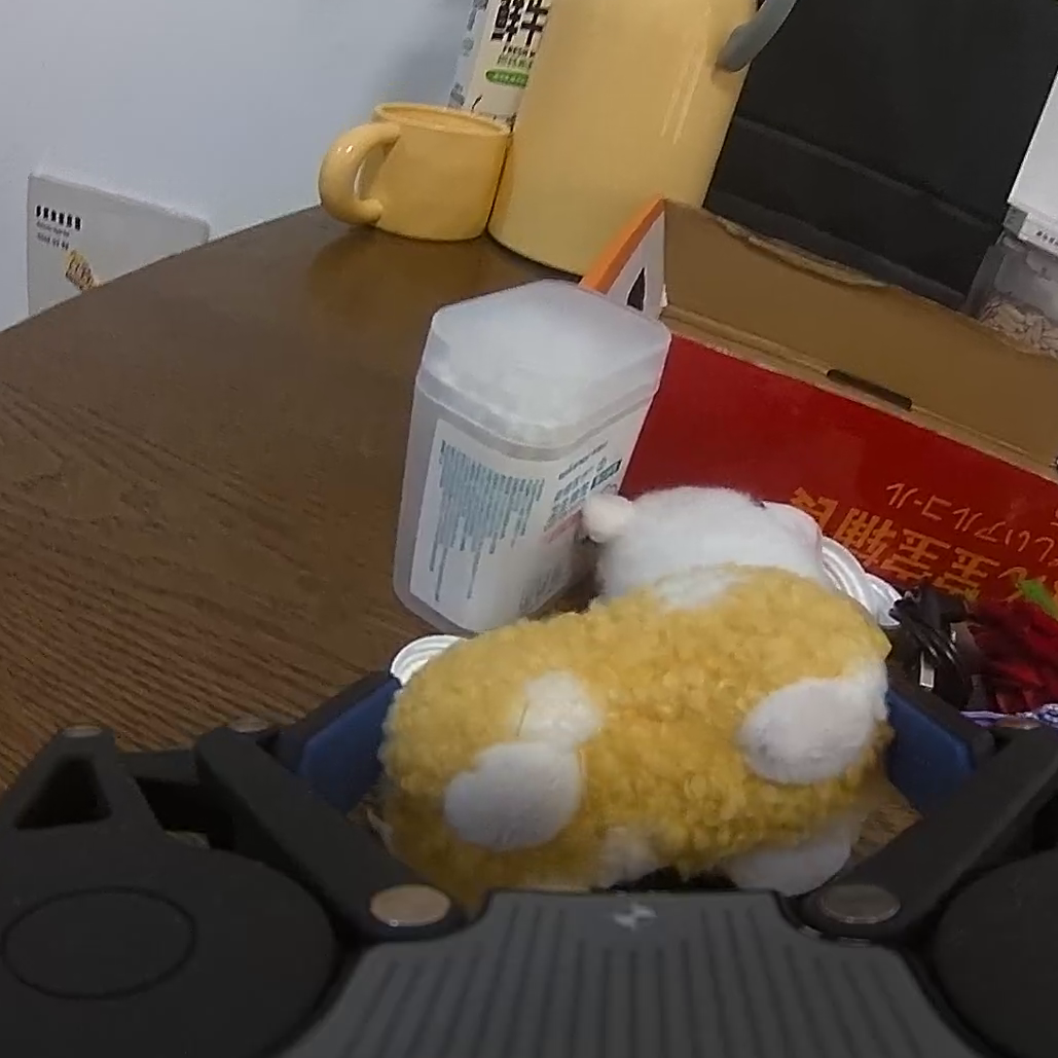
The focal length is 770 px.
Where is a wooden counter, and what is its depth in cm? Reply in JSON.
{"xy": [76, 506], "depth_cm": 18.9}
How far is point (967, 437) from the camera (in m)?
0.460
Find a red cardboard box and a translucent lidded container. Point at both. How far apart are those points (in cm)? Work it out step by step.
Red cardboard box: pixel (928, 506), depth ≈ 25.0 cm
Translucent lidded container: pixel (526, 443), depth ≈ 16.1 cm
Offset in the image plane ≈ 12.4 cm
Depth offset = 25.0 − 16.1 = 8.9 cm
Straight-line distance = √(offset in the image plane² + depth offset²) = √(12.4² + 8.9²) = 15.3 cm
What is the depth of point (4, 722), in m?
0.127
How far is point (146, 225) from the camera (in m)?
0.821
